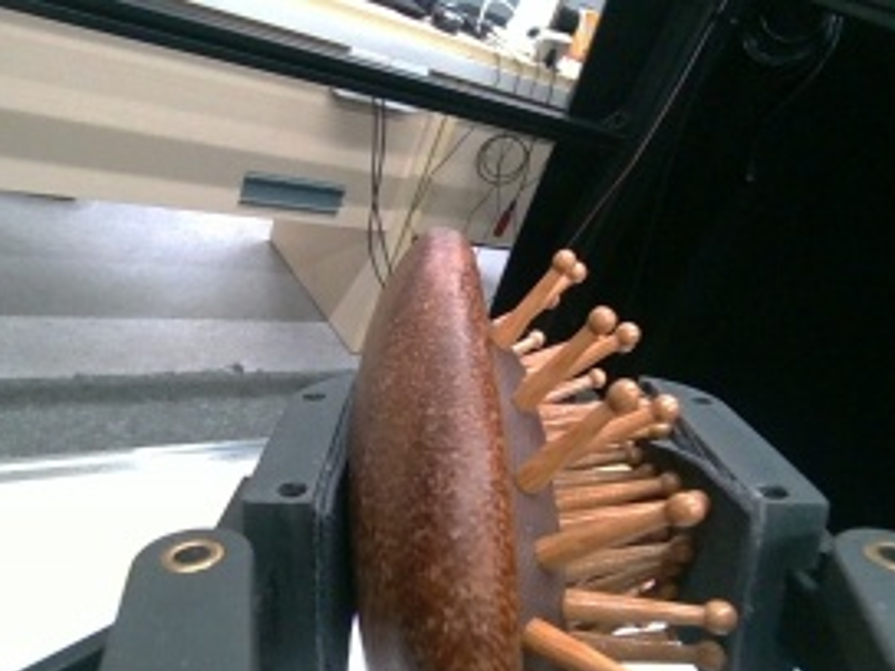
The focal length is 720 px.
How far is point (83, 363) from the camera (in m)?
1.360
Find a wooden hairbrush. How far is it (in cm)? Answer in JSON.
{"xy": [439, 544], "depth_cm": 7.4}
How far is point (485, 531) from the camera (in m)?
0.075
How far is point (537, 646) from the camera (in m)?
0.081
